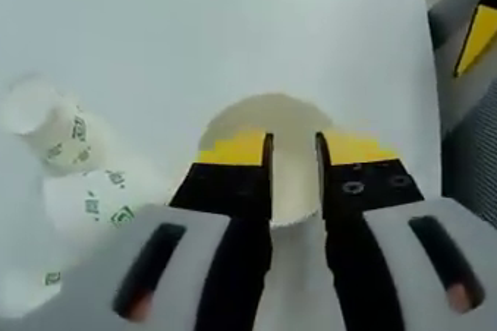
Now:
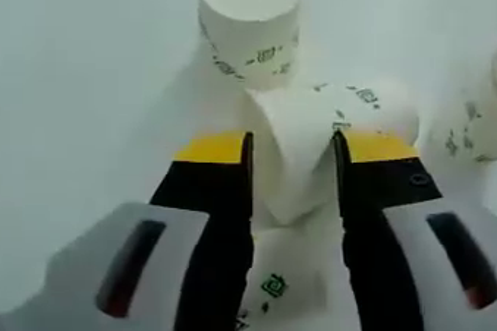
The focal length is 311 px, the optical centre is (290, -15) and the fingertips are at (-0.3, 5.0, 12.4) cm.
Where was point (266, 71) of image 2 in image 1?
[66, 161]
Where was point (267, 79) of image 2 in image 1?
[70, 167]
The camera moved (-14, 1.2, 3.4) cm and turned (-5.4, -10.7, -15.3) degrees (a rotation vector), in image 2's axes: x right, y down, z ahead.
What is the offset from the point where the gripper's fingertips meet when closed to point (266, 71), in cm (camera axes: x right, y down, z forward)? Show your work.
Match in image 1: (66, 161)
Lens distortion: too large to triangulate
Depth ~ 16.8 cm
Right of the camera ~ -1.4 cm
Down from the camera ~ 4.8 cm
From the fingertips = (right, down, depth) - fingertips = (-1.4, 4.8, 16.8) - (-0.3, 5.0, 12.4) = (-1.1, -0.2, 4.4) cm
Between the fingers? no
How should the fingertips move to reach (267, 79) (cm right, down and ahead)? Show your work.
Match in image 1: (70, 167)
Lens distortion: too large to triangulate
Depth ~ 17.5 cm
Right of the camera ~ -1.4 cm
Down from the camera ~ 5.5 cm
From the fingertips = (right, down, depth) - fingertips = (-1.4, 5.5, 17.5) - (-0.3, 5.0, 12.4) = (-1.1, 0.5, 5.1) cm
Between the fingers? no
